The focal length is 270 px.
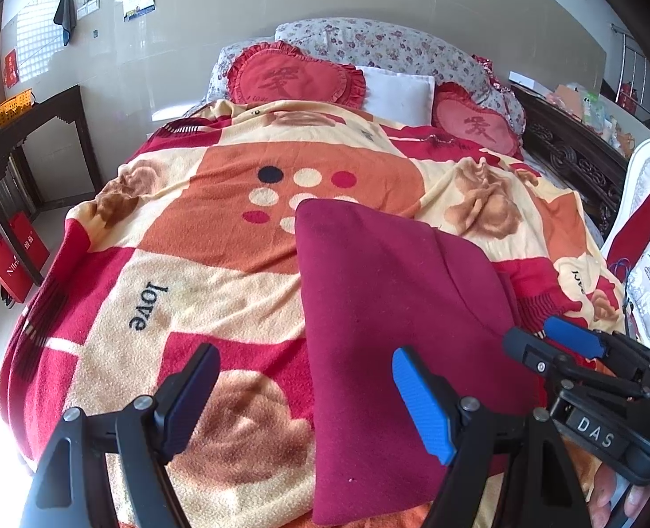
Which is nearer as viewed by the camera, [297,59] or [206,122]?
[206,122]

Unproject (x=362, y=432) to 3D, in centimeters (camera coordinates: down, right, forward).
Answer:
(9.3, 2.2, 12.9)

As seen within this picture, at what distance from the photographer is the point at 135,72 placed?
0.88 m

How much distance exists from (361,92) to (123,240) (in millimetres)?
768

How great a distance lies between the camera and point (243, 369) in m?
0.20

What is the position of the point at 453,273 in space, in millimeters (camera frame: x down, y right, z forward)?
(8, 112, 218)

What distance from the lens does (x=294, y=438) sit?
162mm

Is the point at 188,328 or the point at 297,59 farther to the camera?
the point at 297,59

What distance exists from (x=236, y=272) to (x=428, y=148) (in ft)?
1.39

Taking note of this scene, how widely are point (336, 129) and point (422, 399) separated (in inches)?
17.87

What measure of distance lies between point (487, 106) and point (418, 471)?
1.24 meters

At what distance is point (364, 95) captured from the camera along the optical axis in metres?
0.72

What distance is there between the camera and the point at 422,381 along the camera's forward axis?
0.286 ft

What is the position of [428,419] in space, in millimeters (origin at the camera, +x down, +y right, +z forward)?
(52, 36, 77)

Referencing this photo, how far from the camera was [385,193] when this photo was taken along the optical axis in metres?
0.35

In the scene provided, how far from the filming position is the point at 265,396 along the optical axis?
0.19 metres

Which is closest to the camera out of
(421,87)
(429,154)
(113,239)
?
(113,239)

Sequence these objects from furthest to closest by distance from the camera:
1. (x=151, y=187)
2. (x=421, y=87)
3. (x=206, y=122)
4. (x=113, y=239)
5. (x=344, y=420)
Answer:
(x=421, y=87) → (x=206, y=122) → (x=151, y=187) → (x=113, y=239) → (x=344, y=420)

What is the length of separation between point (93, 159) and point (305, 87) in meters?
1.47

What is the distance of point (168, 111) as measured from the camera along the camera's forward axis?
1.08 m

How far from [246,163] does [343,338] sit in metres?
0.29

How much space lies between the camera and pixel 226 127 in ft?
1.46

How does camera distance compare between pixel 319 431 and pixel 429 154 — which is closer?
pixel 319 431
